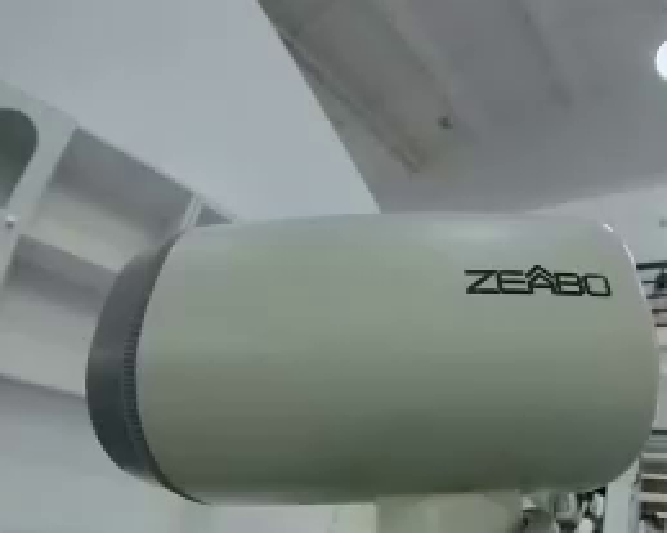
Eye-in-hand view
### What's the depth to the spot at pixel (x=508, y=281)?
Depth: 0.07 m.

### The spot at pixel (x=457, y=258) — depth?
0.08 m, roughly.

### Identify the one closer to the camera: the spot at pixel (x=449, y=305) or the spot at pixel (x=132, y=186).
The spot at pixel (x=449, y=305), it seems.

